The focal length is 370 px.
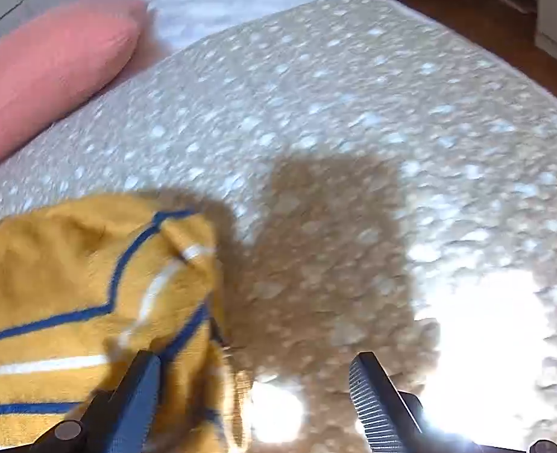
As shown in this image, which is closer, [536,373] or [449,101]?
[536,373]

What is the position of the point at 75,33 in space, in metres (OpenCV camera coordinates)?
(-0.248, -0.249, 0.369)

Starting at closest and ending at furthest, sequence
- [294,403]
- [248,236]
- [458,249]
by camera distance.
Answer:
[294,403] → [458,249] → [248,236]

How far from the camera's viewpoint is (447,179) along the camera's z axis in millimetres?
216

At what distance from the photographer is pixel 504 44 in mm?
1274

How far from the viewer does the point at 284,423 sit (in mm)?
155

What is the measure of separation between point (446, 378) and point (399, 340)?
0.100 feet

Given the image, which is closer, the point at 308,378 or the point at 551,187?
the point at 308,378

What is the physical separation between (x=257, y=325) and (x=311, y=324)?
0.095 ft

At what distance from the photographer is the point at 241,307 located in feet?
0.660

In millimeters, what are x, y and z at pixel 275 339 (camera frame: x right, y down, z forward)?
(-1, 58, 184)

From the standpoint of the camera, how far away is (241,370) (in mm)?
179

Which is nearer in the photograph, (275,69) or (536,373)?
(536,373)

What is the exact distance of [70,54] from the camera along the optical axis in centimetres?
37.3

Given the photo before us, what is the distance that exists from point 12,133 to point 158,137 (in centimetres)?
27.6

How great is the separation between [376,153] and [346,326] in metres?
0.123

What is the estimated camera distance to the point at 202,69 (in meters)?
0.399

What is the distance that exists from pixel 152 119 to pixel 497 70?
33.8 centimetres

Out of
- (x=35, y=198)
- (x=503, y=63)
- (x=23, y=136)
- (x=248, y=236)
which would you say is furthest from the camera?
(x=23, y=136)

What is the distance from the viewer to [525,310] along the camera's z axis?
154 millimetres

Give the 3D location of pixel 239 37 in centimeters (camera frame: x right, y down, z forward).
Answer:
(-4.6, -24.4, 43.0)

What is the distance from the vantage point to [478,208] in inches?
7.75

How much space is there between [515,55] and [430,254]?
61.63 inches
